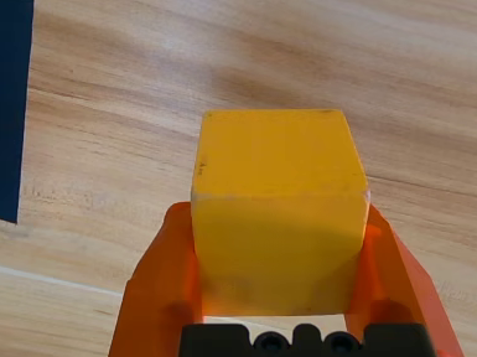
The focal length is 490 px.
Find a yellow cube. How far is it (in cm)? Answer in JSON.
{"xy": [280, 193], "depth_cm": 10.8}
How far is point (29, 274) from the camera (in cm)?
23.8
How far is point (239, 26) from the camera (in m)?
0.181
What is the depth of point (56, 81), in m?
0.192
